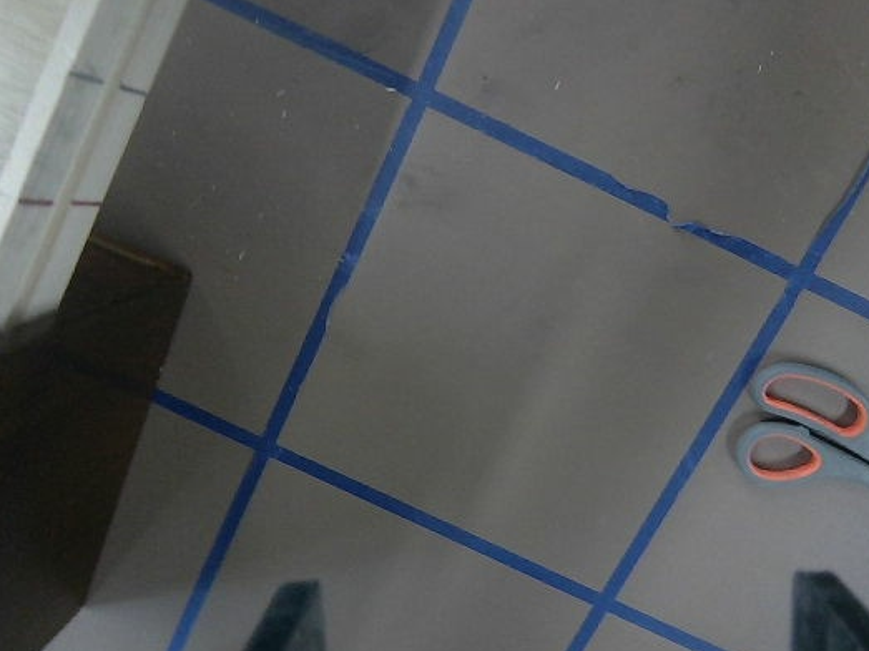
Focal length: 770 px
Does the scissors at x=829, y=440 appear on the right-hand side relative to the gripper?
yes
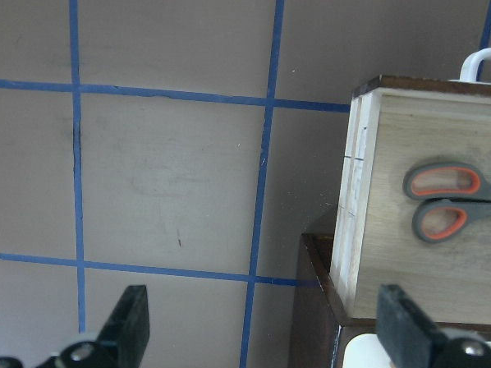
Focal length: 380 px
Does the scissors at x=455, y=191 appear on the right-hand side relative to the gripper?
yes
